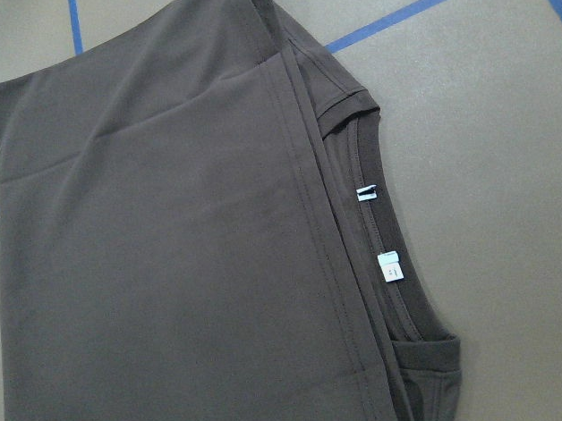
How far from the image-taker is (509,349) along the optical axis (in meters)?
0.247

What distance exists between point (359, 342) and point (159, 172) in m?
0.218

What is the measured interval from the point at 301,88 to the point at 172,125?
0.121m

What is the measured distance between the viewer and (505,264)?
0.258 m

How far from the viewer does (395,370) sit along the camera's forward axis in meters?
0.262

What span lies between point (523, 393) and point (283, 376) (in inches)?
5.80

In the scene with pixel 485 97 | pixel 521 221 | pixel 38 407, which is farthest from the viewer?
pixel 38 407

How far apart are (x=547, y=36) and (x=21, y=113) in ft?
1.604

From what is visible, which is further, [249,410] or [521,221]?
[249,410]

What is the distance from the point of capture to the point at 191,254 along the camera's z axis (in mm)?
333

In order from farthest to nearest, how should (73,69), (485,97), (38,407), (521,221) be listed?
(73,69) → (38,407) → (485,97) → (521,221)

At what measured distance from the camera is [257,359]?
0.294 metres

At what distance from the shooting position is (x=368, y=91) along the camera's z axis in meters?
0.313

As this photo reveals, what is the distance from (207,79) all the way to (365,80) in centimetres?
14.1

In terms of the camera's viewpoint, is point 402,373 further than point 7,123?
No

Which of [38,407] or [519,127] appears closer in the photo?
[519,127]

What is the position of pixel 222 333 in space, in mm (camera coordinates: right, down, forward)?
(-44, 92, 308)

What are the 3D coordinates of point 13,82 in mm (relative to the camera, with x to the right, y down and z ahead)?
(-295, -142, 457)

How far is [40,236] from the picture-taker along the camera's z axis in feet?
1.287

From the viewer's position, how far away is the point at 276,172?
12.74 inches

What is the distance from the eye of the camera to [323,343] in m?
0.281

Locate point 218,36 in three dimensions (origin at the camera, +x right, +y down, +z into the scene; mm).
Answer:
(-57, -159, 377)

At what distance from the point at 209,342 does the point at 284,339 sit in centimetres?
5.9
